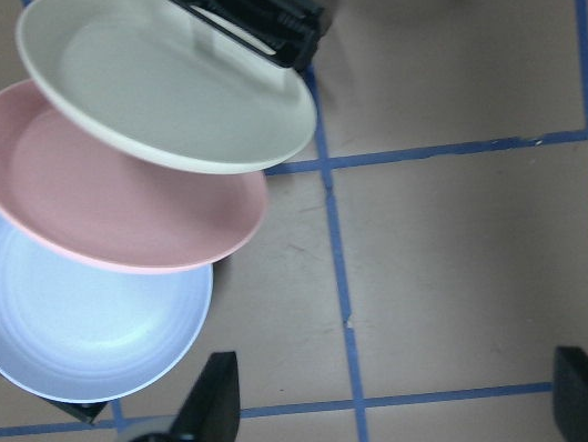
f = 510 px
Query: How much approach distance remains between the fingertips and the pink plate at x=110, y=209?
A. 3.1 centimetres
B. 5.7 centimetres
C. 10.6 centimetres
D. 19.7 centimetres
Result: D.
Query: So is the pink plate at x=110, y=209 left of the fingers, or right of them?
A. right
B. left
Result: B.
